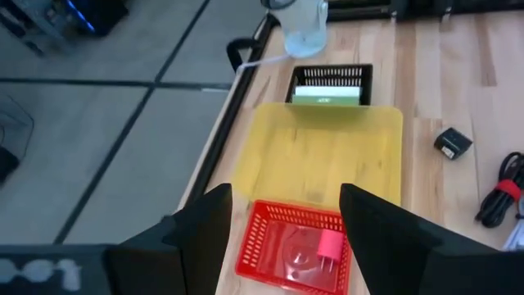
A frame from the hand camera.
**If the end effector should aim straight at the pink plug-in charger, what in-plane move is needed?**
Right 87 millimeters / down 195 millimeters.

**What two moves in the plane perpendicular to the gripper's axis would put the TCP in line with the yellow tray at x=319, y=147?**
Right 95 millimeters / down 113 millimeters.

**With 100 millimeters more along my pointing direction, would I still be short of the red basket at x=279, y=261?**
Yep.

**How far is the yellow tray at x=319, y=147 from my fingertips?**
412 millimeters.

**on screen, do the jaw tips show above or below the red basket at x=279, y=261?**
Above.

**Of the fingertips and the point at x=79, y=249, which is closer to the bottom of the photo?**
The point at x=79, y=249.

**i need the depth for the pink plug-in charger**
383 millimeters.

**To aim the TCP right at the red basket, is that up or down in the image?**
Down.

